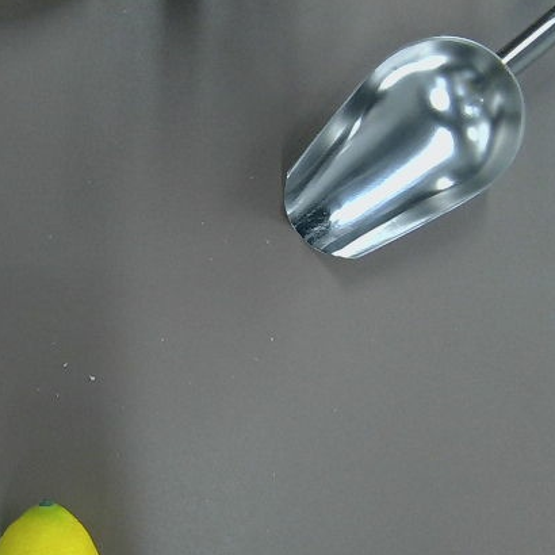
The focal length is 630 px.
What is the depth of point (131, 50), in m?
0.408
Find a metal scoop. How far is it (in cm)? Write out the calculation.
Location: (424, 136)
Opposite edges: (405, 47), (514, 156)
Span in the image = √((514 − 405)² + (156 − 47)²) = 154 px
True span ≈ 9.3 cm
Depth = focal length × true span / span in the image = 630 × 9.3 / 154 = 38.0 cm
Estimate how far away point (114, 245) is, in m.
0.405
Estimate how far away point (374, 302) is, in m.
0.406
